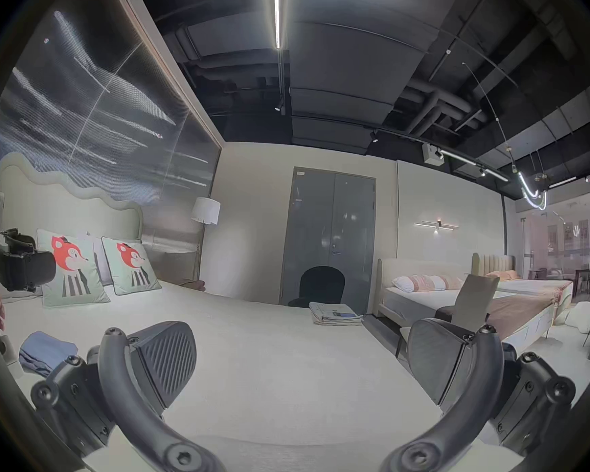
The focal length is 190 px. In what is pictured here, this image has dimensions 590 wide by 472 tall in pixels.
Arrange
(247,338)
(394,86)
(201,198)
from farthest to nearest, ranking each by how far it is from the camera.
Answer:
1. (201,198)
2. (394,86)
3. (247,338)

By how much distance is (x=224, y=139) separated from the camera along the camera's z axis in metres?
3.278

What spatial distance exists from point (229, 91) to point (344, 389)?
13.835ft

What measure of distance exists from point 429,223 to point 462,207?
3.714ft

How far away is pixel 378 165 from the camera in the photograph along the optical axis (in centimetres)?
314.8

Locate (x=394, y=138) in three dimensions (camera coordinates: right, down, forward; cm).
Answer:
(202.3, -198.4, 324.1)

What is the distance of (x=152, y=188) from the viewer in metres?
1.675

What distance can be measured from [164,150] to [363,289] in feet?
11.311

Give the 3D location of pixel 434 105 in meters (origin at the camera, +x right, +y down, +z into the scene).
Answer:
(2.400, -2.243, 2.202)

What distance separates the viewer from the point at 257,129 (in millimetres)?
3261

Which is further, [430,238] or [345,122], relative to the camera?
[430,238]

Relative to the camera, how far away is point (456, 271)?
2.701 metres

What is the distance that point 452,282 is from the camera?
2365mm

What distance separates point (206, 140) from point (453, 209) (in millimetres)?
4790

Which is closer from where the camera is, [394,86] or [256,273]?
[394,86]

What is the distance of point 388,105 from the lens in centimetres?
183.9

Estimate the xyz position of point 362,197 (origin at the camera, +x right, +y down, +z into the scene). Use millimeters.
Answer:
(1142, -660, 3095)

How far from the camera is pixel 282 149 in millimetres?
3189

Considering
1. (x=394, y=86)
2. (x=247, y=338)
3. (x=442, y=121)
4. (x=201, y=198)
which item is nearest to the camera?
(x=247, y=338)

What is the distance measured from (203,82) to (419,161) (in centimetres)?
453.6

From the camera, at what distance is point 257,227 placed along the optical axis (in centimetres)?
304.5

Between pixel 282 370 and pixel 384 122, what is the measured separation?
4209mm

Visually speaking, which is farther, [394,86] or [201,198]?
[201,198]
